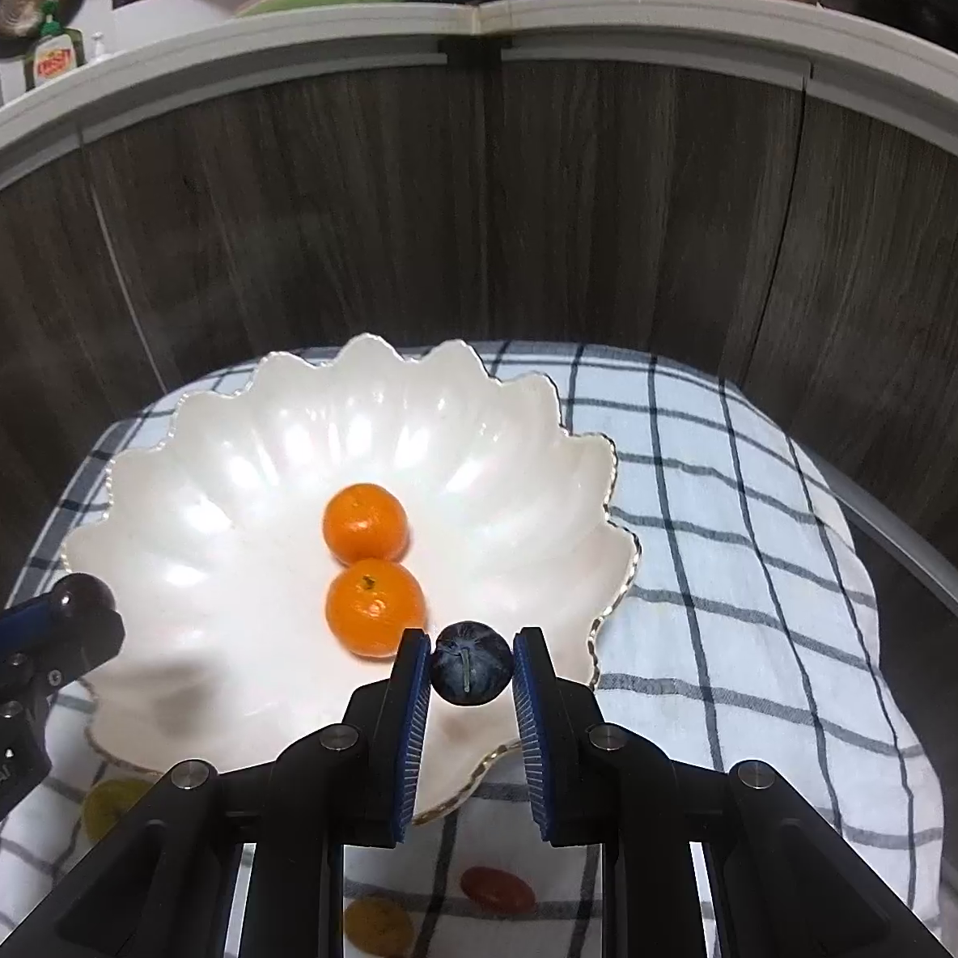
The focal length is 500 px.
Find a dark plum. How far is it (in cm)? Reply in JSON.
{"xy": [470, 664], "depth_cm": 11.2}
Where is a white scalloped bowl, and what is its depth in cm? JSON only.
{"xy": [218, 565], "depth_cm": 26.6}
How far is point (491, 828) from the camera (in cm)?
17.8
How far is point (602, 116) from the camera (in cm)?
35.8
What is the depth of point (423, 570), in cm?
26.5
